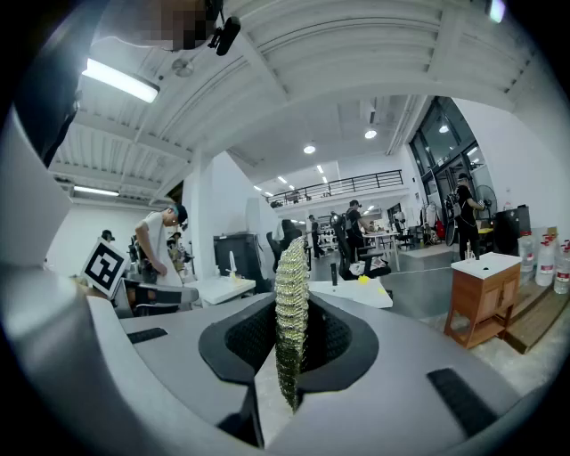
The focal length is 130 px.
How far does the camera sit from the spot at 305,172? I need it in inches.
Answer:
Around 278.6 inches.
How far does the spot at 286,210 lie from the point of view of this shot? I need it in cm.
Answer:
728.9 centimetres, roughly.
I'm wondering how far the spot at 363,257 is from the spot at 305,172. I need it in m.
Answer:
Just about 6.710 metres.
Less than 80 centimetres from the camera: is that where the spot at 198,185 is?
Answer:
No
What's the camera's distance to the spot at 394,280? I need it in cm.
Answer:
186.2 centimetres.
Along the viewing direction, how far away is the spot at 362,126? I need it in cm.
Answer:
430.7 centimetres, roughly.
